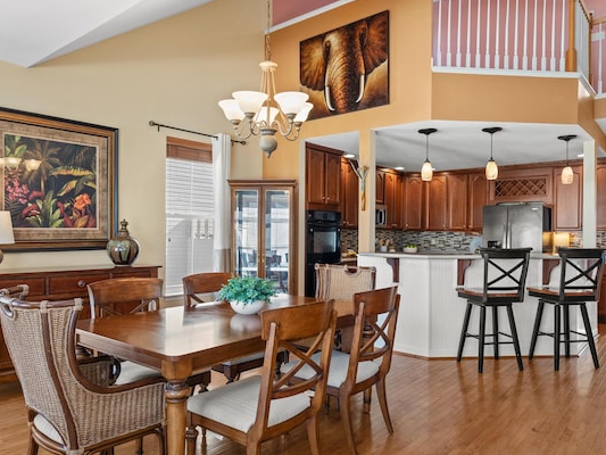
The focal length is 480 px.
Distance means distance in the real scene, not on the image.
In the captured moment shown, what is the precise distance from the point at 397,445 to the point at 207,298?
3.39 meters

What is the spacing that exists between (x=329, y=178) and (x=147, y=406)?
4.59m

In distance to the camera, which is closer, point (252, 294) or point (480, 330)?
point (252, 294)

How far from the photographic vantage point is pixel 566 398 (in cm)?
365

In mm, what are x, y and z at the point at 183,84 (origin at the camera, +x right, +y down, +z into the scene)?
(-1326, -1581, 5297)

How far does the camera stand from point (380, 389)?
9.75 ft

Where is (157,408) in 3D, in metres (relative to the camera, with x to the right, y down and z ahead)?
(-0.66, 0.82, 2.15)

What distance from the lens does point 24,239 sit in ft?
13.1

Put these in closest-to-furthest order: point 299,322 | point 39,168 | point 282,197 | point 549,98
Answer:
point 299,322
point 39,168
point 549,98
point 282,197

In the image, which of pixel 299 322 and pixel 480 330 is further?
pixel 480 330

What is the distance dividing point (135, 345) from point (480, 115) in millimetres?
3996

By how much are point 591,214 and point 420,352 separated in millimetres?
2593

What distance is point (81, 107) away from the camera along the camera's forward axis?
173 inches

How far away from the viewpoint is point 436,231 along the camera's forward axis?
339 inches

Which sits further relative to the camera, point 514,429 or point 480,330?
point 480,330

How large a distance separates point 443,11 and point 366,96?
2.93m

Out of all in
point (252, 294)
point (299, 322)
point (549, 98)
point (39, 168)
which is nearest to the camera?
point (299, 322)

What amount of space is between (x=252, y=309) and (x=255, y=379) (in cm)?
45

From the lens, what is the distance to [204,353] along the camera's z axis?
2.05 m

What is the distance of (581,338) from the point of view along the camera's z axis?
5237 millimetres

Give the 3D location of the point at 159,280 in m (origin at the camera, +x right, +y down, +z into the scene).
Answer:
(-0.98, 0.36, 3.27)

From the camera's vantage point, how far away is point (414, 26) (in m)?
4.82

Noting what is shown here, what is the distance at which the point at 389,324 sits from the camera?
292 centimetres
